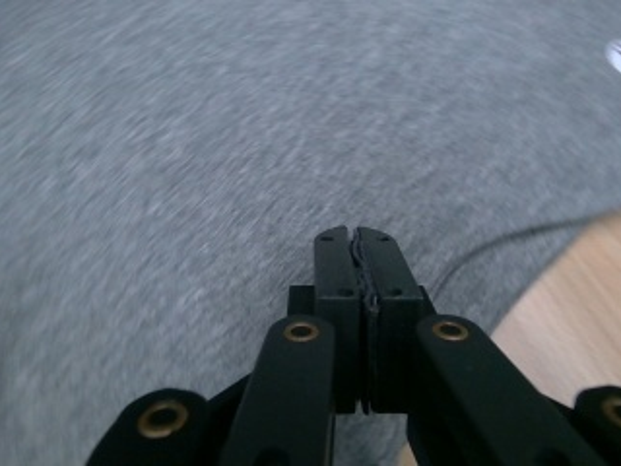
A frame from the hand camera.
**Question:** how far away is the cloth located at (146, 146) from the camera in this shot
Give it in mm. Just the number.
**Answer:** 121

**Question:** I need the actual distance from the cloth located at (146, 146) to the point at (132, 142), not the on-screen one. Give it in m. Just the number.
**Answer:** 0.004

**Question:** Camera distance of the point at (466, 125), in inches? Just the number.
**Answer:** 4.9

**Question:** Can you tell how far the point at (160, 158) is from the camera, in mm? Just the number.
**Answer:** 119

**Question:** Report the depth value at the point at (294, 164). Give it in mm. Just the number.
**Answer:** 118

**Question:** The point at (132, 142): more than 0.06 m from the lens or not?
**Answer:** Yes

